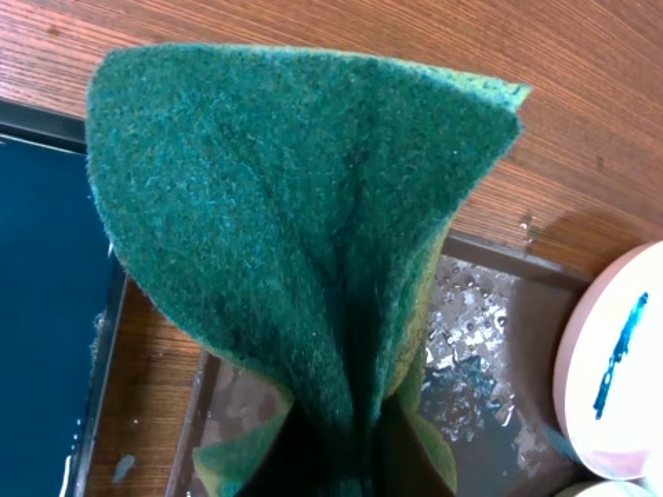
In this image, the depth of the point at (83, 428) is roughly 8.2 inches.
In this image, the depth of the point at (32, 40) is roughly 7.7 inches.
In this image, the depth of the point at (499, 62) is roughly 11.2 inches.
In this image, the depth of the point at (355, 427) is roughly 3.2 inches.
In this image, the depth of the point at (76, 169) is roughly 7.9 inches.
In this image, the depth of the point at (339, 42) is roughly 9.7 inches.
